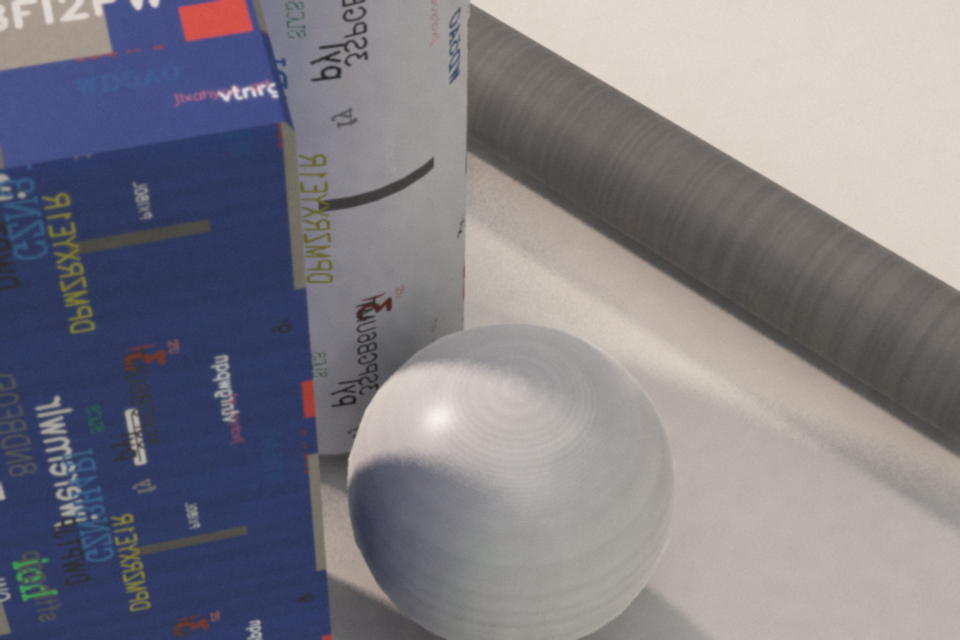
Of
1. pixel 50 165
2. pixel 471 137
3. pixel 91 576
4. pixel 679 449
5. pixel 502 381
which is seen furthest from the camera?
pixel 471 137

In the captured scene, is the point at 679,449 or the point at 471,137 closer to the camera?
the point at 679,449

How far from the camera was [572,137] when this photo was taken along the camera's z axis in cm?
42.4

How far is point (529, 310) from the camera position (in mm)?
424

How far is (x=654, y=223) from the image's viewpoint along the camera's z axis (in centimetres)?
41.7

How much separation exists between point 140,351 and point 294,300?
0.017 m

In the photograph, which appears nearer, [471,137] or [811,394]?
[811,394]

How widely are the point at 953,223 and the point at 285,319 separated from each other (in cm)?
24.9

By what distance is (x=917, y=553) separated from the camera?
390mm

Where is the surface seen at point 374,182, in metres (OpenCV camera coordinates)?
(-0.017, -0.022, 0.340)

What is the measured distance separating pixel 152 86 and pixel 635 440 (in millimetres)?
158

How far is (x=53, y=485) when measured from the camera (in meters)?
0.236

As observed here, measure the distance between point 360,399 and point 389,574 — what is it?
1.78 inches

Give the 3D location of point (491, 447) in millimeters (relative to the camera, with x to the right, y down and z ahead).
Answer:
(2, 20, 336)

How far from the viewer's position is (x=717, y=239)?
1.345 ft

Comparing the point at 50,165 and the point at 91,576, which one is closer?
the point at 50,165

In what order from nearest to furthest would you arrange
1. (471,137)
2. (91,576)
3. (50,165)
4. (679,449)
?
(50,165) < (91,576) < (679,449) < (471,137)

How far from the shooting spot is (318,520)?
0.255 m

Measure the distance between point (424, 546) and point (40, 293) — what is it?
13.9 centimetres

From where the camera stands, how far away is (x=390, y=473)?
0.344 meters

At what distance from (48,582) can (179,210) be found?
6.5 centimetres

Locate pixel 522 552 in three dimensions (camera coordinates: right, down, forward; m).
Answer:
(0.007, 0.037, 0.336)

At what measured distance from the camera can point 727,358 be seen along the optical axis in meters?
0.418
